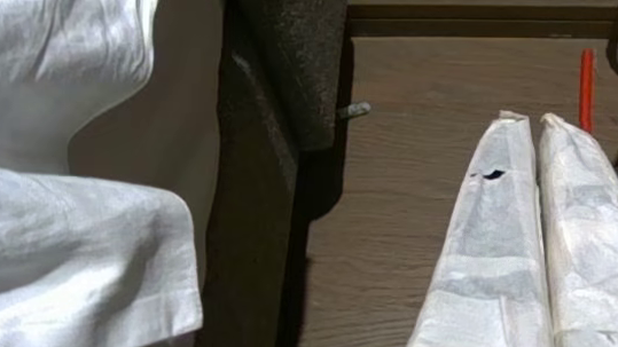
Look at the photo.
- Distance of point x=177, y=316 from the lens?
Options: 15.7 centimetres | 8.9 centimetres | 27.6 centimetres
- 27.6 centimetres
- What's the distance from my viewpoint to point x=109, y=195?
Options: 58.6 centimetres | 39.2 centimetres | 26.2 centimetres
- 26.2 centimetres
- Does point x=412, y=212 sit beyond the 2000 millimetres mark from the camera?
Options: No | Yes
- No
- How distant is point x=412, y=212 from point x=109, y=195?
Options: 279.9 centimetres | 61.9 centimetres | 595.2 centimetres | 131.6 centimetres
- 61.9 centimetres
